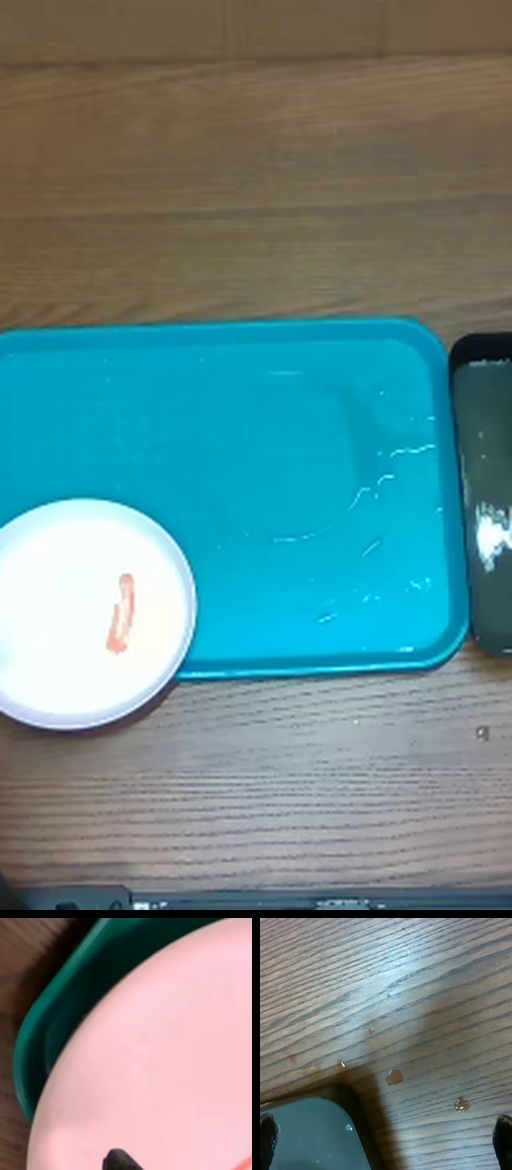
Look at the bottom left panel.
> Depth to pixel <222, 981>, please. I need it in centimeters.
16.2 centimeters.
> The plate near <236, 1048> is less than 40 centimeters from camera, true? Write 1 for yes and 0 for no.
1
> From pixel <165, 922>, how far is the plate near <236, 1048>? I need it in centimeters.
6.1 centimeters.
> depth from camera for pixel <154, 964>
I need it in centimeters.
14.4 centimeters.
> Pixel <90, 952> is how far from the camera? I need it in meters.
0.148 meters.
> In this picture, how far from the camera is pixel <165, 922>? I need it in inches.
6.2 inches.
